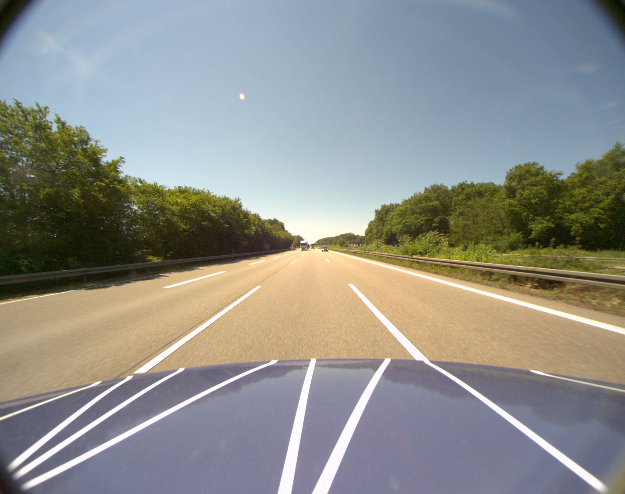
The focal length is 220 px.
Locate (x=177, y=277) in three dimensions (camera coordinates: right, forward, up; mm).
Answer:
(-8345, 13432, -1688)

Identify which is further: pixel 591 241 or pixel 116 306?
pixel 591 241

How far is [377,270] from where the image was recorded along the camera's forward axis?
13.9 meters

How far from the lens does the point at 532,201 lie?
36.3m

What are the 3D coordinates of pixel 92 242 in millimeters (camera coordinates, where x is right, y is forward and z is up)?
(-13472, 13362, 448)

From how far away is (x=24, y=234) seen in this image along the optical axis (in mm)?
9856

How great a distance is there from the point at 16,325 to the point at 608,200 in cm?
5914

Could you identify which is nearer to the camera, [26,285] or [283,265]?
[26,285]

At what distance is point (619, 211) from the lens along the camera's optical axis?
32537 mm

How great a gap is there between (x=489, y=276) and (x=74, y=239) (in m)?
20.3

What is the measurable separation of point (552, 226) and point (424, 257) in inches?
1456

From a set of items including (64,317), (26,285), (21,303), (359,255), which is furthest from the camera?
(359,255)

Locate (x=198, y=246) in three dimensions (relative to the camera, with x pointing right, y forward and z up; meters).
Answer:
(-13.77, 26.22, 0.30)

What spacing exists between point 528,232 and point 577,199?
7.73 metres

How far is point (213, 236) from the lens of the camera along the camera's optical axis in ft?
87.2

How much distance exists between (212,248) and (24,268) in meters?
18.5

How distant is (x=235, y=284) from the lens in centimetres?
1019

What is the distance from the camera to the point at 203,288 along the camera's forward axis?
30.8 ft

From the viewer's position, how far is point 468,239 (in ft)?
145

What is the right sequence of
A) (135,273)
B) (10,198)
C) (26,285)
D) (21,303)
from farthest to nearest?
(135,273) > (10,198) > (26,285) > (21,303)

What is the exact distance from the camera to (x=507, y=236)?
37474 millimetres

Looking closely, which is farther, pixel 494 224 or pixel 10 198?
pixel 494 224

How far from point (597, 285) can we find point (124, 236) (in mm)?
21646
